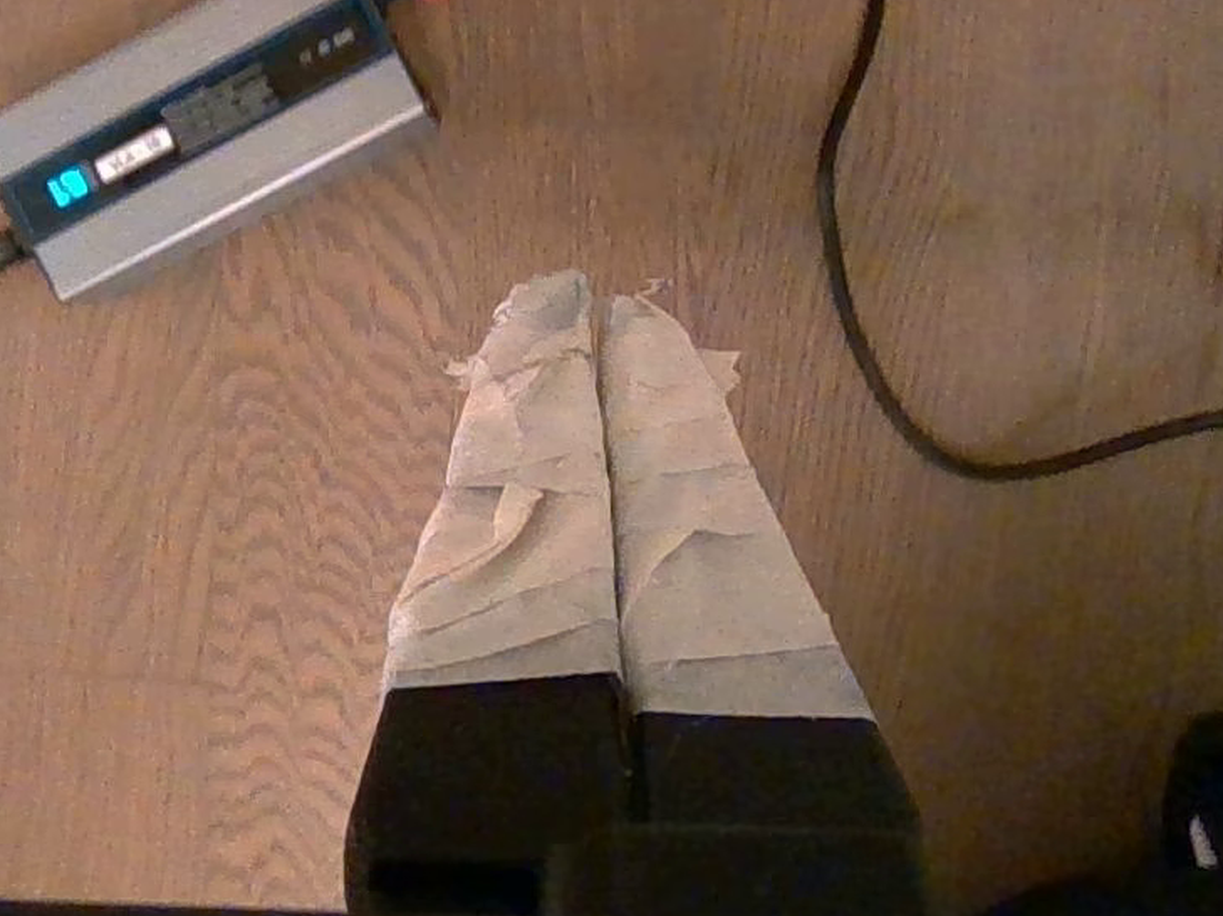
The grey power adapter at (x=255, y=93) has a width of 4.3 inches.
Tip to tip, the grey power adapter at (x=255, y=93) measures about 8.7 inches.
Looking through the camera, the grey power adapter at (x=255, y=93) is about 22.1 inches away.
